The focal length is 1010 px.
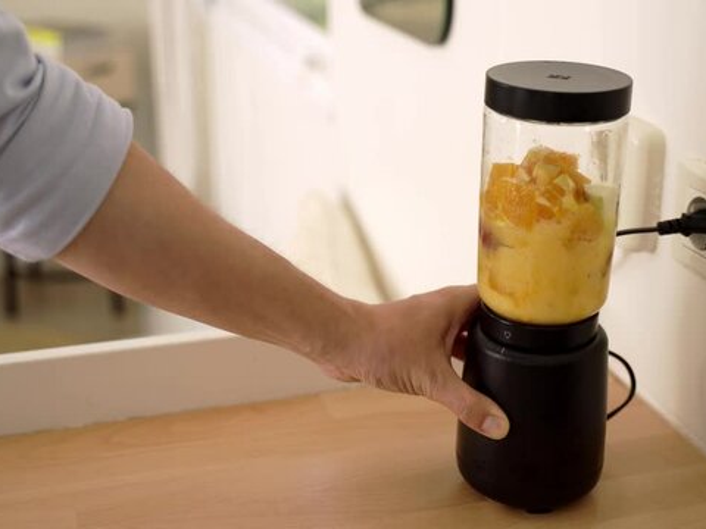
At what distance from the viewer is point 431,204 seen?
4.55 feet

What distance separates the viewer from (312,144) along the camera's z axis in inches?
78.7

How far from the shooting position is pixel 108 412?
38.4 inches

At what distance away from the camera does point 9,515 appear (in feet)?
2.75

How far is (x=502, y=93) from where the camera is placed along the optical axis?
72 centimetres

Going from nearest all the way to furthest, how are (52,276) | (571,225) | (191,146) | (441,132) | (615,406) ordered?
(571,225)
(615,406)
(441,132)
(191,146)
(52,276)

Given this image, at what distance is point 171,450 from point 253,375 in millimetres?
120

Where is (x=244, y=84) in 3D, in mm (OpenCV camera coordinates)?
(-271, -453, 2537)

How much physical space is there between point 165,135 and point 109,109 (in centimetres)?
278

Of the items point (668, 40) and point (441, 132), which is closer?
point (668, 40)

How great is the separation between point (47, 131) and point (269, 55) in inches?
63.1

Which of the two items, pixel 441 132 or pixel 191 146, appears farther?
pixel 191 146

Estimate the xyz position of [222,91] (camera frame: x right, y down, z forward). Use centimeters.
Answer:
(-36, -48, 282)

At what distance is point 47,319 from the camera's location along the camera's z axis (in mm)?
3576

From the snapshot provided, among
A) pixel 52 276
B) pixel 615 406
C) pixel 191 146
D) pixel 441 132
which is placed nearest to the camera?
pixel 615 406

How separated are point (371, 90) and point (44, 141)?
98cm

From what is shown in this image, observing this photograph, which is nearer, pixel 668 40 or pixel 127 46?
pixel 668 40

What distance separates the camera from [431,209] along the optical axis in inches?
54.7

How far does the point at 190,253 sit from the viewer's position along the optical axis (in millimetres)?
723

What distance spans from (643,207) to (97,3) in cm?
319

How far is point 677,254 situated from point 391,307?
26 cm

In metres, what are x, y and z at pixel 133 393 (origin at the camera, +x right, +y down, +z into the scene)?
(-0.21, 0.12, 0.98)

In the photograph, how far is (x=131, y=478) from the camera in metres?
0.88
